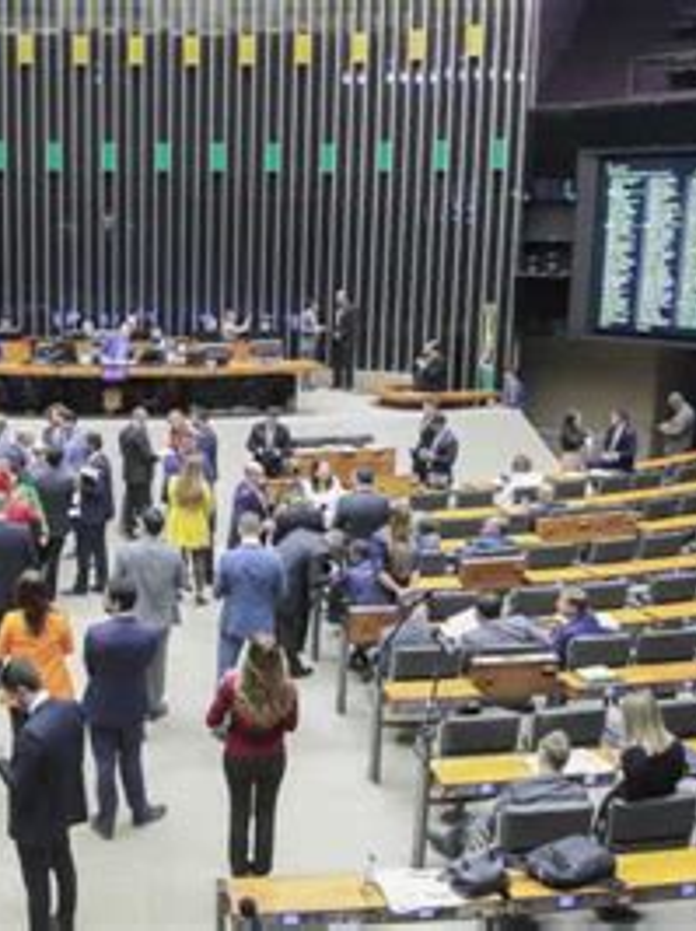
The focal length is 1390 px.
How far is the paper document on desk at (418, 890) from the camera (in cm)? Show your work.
Opposite edges: (383, 898), (466, 899)
Physical size ≈ 31.6 cm
Size in pixels = √((466 - 383)² + (899 - 898)²) = 83 px
Distance from the camera = focal length · physical size / size in pixels = 1390 · 31.6 / 83 = 529.2 cm
